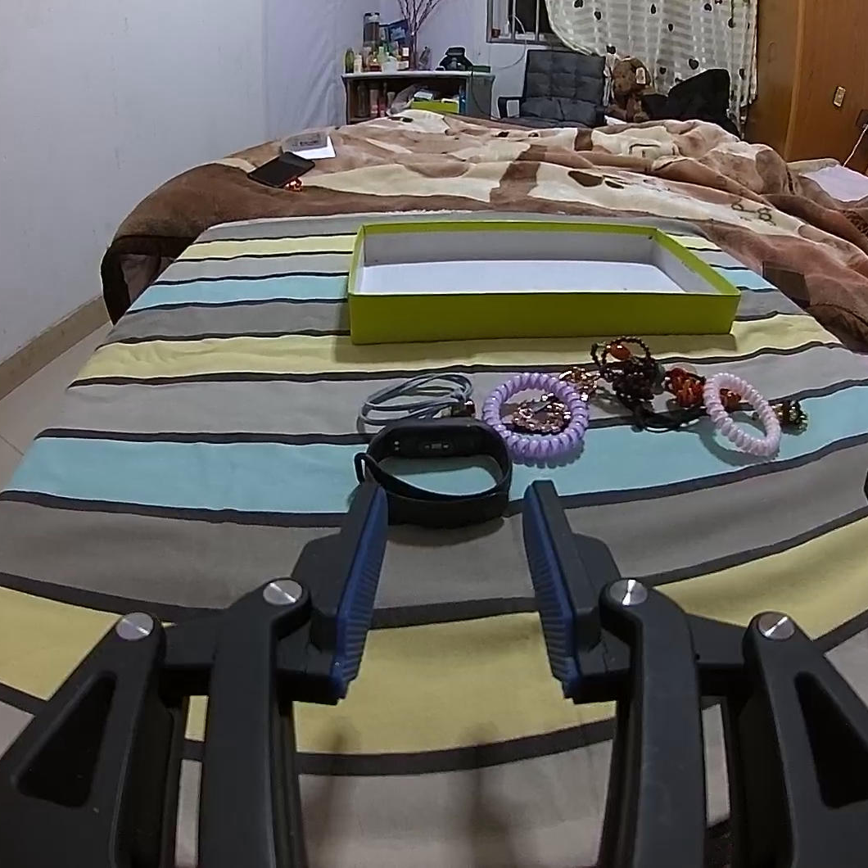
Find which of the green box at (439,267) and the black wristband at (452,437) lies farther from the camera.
the green box

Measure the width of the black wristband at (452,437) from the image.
about 3 inches

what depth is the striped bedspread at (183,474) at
about 8 inches

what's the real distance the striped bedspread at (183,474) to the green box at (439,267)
about 11 inches

